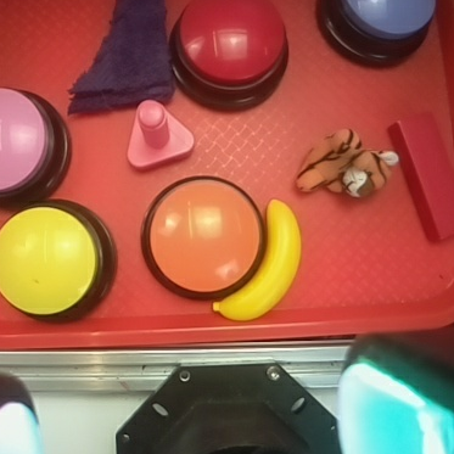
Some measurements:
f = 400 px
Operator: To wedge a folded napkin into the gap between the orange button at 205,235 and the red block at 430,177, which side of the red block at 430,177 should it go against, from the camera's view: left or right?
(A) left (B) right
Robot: A
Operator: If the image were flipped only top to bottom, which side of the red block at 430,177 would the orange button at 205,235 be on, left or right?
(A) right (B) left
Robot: B
